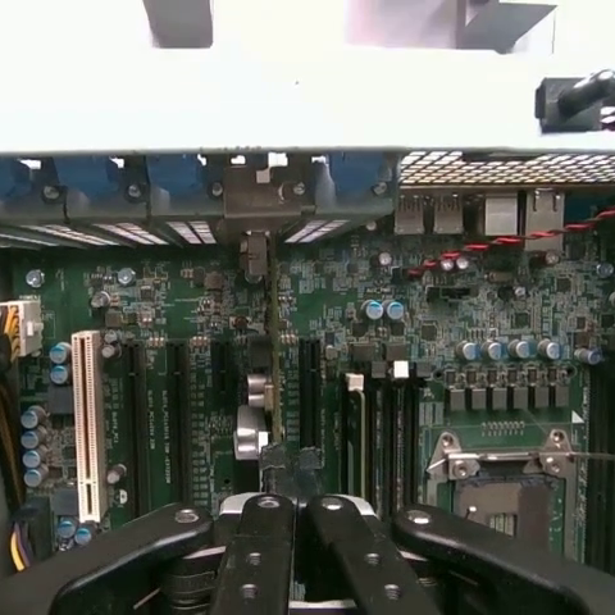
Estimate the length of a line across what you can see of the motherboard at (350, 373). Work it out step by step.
True size ≈ 27.6 cm
Opposite edges: (19, 367), (592, 379)
Apparent size = √((592 − 19)² + (379 − 367)²) = 573 px
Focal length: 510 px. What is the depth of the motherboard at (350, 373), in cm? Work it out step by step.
Depth = focal length × true size / apparent size = 510 × 27.6 / 573 = 24.6 cm
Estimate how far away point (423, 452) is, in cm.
24.5
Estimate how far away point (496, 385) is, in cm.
24.4
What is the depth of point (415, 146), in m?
0.086
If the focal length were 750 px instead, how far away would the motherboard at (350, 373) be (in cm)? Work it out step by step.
Depth = focal length × true size / apparent size = 750 × 27.6 / 573 = 36.1 cm
